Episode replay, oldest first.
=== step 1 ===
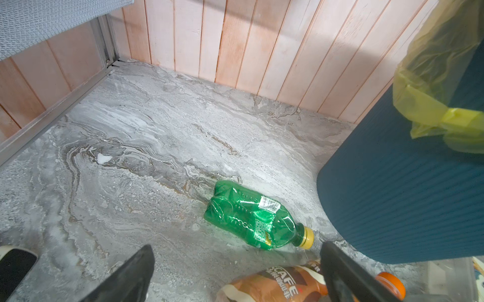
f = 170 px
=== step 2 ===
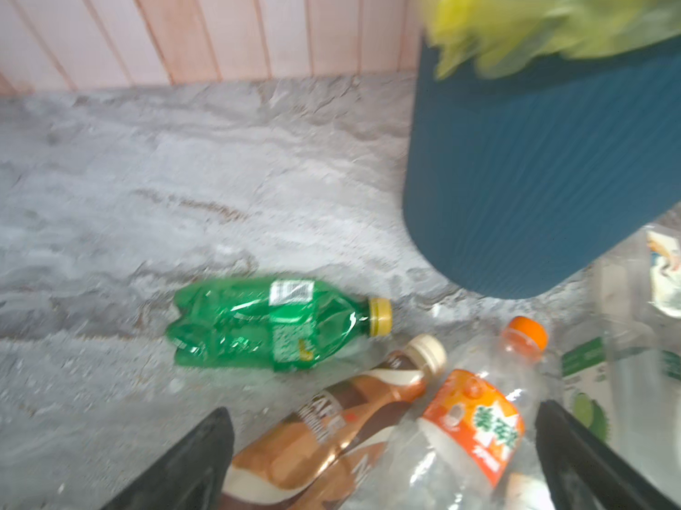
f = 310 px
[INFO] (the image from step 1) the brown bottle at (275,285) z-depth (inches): 6.9
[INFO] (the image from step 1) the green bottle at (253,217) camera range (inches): 9.2
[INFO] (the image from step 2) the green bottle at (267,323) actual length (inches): 6.0
